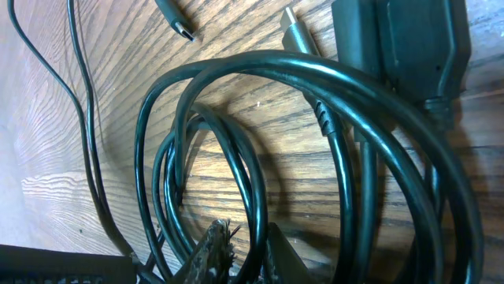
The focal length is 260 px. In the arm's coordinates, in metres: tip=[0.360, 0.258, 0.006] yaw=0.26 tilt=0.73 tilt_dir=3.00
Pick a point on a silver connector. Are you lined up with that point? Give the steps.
Silver connector: at (289, 19)
Going straight down, the gripper lands at: (274, 218)
Offset right in the image: about 0.007 m
Offset up in the image: about 0.076 m
Image right, in the arm's axes = (cos(yaw), sin(yaw)) = (cos(0.26), sin(0.26)) = (0.966, 0.257)
Image up, in the arm's axes = (-sin(yaw), cos(yaw)) = (-0.257, 0.966)
Move = offset right * image right + offset up * image up = 0.007 * (0.966, 0.257) + 0.076 * (-0.257, 0.966) = (-0.013, 0.075) m
Target = tip + move = (0.360, 0.258) + (-0.013, 0.075) = (0.347, 0.333) m
Length of the move = sqrt((-0.013)^2 + 0.075^2) = 0.076 m
Lined up (within 0.02 m)? 0.076 >= 0.02, so no
